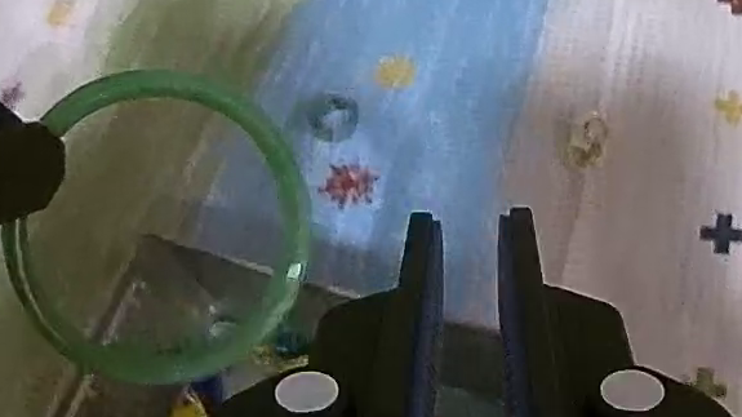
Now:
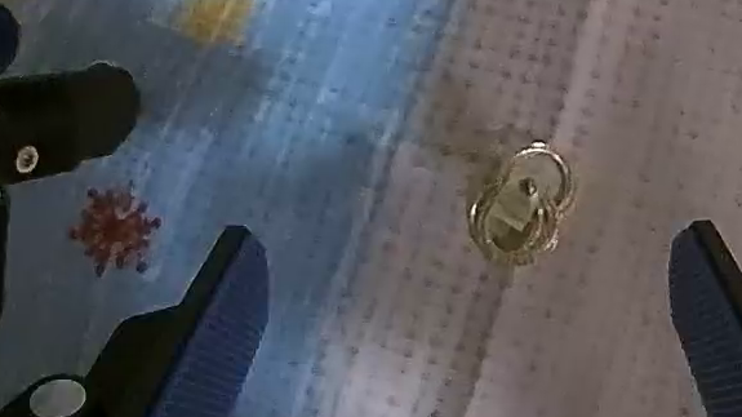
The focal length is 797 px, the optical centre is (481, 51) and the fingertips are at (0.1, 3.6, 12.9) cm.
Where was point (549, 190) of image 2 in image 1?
[599, 132]
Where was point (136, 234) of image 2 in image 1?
[363, 184]
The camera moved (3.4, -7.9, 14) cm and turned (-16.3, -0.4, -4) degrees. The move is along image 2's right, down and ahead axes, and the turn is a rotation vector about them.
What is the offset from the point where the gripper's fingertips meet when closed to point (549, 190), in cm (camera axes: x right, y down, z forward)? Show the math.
Same point in image 1: (599, 132)
Lens distortion: small
Corrected for the turn = (599, 132) rotated by (16.3, 0.4, 4) degrees = (608, -88)
Parallax in y = -88 - 190 = -278 px
Pixels from centre = -88 - 51 = -139 px
Depth = (focal length * move down - pixels from centre * move ahead) / parallax = (797 * (-7.9) - (-139) * 14) / (-278) = (-6296.3 - (-1946)) / (-278) = -4350.3 / (-278) = 15.6 cm
Right of the camera = (x - centre x) * depth / focal length = (549 - 481) * 15.6 / 797 = 1.3 cm
Down from the camera = (y - centre y) * depth / focal length = (190 - 51) * 15.6 / 797 = 2.7 cm
Offset = (right, down, depth) - fingertips = (1.3, 2.7, 15.6) - (0.1, 3.6, 12.9) = (1.2, -0.9, 2.7) cm
Would closing now pinch that exact spot? no
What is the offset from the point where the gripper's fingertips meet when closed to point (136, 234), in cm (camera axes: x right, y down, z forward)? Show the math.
Same point in image 1: (363, 184)
Lens distortion: significant, but it mostly cancels in the depth
Corrected for the turn = (363, 184) rotated by (16.3, 0.4, 4) degrees = (368, -53)
Parallax in y = -53 - 234 = -287 px
Pixels from centre = -53 - 51 = -104 px
Depth = (focal length * move down - pixels from centre * move ahead) / parallax = (797 * (-7.9) - (-104) * 14) / (-287) = (-6296.3 - (-1456)) / (-287) = -4840.3 / (-287) = 16.9 cm
Right of the camera: about -8.0 cm
Down from the camera: about 4.2 cm
Offset = (right, down, depth) - fingertips = (-8.0, 4.2, 16.9) - (0.1, 3.6, 12.9) = (-8.1, 0.6, 4.0) cm
Would closing now pinch that exact spot? no
